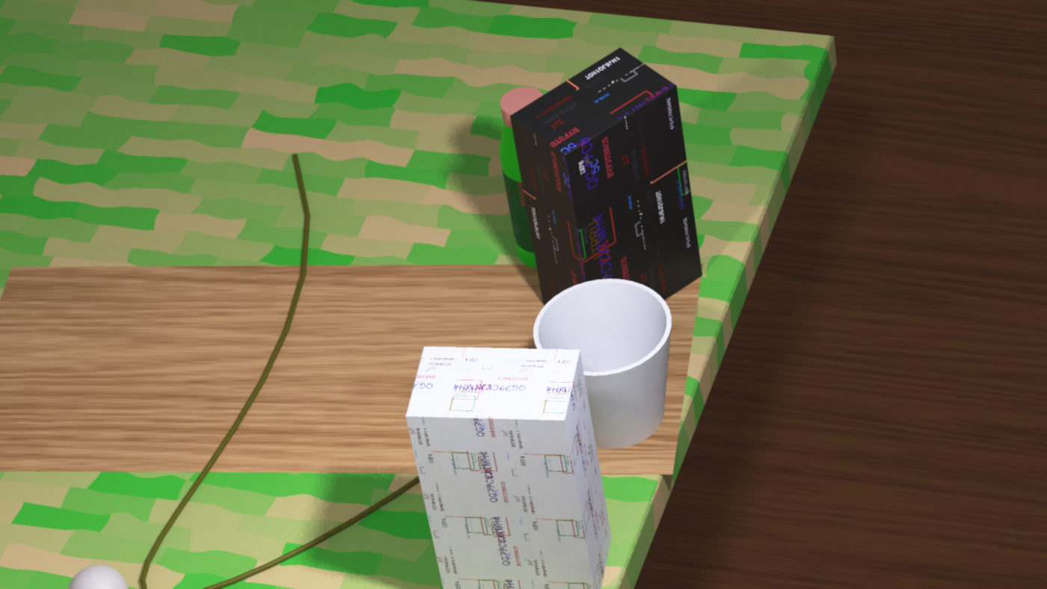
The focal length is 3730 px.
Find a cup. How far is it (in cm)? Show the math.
Location: (614, 353)
Opposite edges: (577, 285), (660, 423)
Size in pixels = √((660 - 577)² + (423 - 285)²) = 161 px
Real size ≈ 10.7 cm
Depth = focal length · real size / size in pixels = 3730 · 10.7 / 161 = 247.9 cm
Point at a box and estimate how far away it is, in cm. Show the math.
Location: (608, 180)
Opposite edges: (588, 66), (617, 279)
Size in pixels = √((617 - 588)² + (279 - 66)²) = 215 px
Real size ≈ 14.7 cm
Depth = focal length · real size / size in pixels = 3730 · 14.7 / 215 = 255.0 cm
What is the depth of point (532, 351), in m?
2.296
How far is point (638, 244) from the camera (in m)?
2.514
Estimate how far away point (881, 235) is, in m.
3.505
